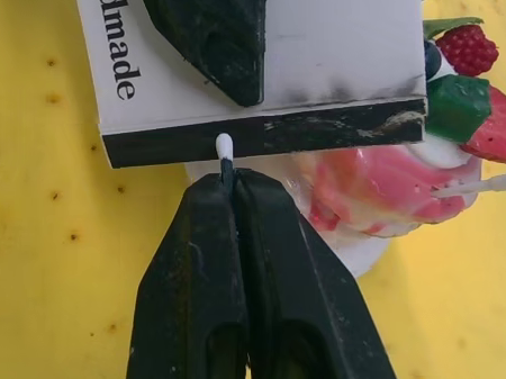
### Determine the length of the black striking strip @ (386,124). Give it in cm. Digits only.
7.8

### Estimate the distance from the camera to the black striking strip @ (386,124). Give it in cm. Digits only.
9.9

